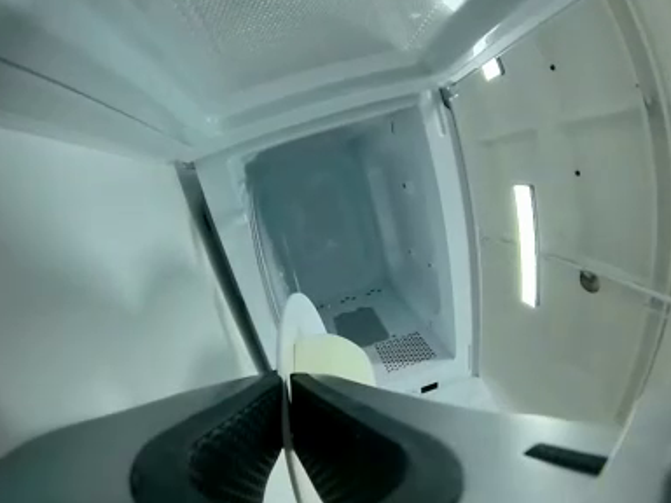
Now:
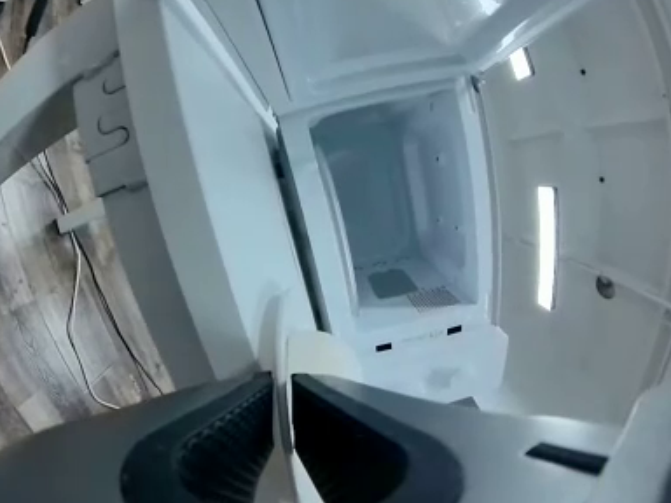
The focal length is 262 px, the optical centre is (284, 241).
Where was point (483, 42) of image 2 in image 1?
[450, 49]
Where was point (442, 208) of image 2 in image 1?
[413, 240]
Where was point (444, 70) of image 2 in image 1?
[406, 85]
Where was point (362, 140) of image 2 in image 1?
[320, 165]
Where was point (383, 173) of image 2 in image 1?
[346, 200]
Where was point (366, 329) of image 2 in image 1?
hidden
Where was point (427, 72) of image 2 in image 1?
[379, 90]
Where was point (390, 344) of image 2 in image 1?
hidden
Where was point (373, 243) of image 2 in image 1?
[339, 277]
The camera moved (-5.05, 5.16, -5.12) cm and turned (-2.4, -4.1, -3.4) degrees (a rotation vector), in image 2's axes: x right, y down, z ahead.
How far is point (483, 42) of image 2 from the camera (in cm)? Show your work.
Same point in image 1: (450, 49)
Lens distortion: too large to triangulate
Depth by eye ~ 15.2 cm
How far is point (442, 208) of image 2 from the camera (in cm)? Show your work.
Same point in image 1: (413, 240)
Lens distortion: too large to triangulate
Depth by eye ~ 40.4 cm
